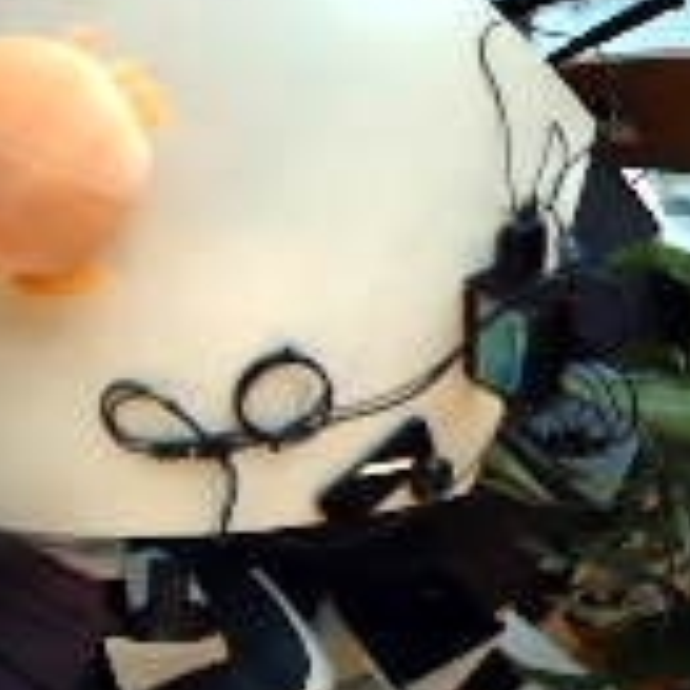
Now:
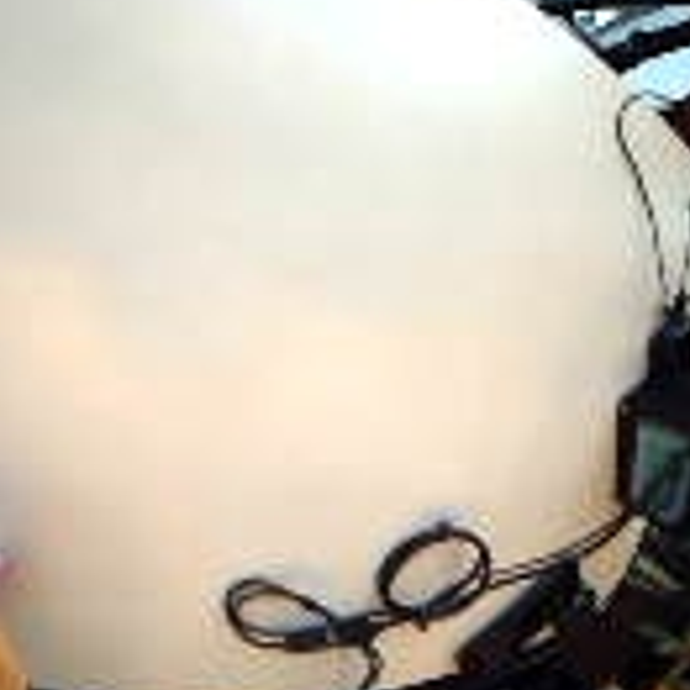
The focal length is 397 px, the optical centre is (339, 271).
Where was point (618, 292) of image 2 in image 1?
[471, 186]
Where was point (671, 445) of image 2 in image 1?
[508, 319]
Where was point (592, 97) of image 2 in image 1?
[461, 16]
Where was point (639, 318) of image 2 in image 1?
[490, 212]
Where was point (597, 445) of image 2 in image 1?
[444, 313]
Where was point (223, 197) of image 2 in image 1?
[122, 55]
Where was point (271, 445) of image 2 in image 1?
[143, 255]
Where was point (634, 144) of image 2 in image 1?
[497, 64]
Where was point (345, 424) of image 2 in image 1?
[205, 245]
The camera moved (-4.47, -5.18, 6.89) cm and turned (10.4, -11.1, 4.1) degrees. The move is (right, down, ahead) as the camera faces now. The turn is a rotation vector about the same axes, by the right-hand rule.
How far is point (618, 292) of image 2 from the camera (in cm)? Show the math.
Match in image 1: (471, 186)
Lens distortion: too large to triangulate
Estimated depth ≈ 30.9 cm
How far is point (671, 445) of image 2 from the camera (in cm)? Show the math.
Match in image 1: (508, 319)
Lens distortion: too large to triangulate
Estimated depth ≈ 27.1 cm
